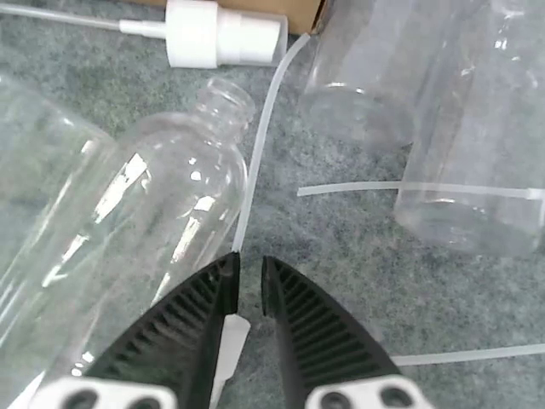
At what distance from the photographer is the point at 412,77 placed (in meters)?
0.151

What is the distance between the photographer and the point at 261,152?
0.475 feet

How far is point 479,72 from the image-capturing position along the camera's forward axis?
0.509 feet

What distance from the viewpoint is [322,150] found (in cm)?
14.6

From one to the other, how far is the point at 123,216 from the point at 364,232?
86 mm

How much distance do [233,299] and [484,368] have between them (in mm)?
96

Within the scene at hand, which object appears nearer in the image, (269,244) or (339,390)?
(339,390)

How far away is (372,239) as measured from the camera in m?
0.143

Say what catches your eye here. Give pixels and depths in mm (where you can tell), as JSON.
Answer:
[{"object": "thin white tube", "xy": [256, 157], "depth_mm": 144}, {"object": "clear plastic bottle", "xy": [163, 214]}]

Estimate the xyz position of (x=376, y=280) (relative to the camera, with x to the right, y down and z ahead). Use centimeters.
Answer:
(3.6, 2.8, 14.1)

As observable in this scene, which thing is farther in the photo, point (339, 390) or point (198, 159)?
point (198, 159)

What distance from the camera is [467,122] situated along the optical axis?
152mm

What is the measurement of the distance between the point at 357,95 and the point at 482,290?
0.087 m

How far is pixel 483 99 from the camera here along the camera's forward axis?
0.505 ft

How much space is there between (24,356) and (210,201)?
3.24 inches

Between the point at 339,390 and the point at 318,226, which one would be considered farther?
the point at 318,226

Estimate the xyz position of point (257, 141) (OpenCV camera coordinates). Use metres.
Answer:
(-0.008, -0.024, 0.145)

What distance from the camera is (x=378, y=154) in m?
0.148
